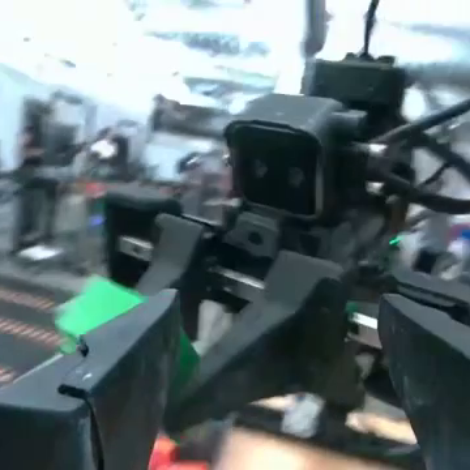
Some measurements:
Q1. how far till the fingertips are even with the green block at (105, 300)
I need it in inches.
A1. approximately 0.8 in

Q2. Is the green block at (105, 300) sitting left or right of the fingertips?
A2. left

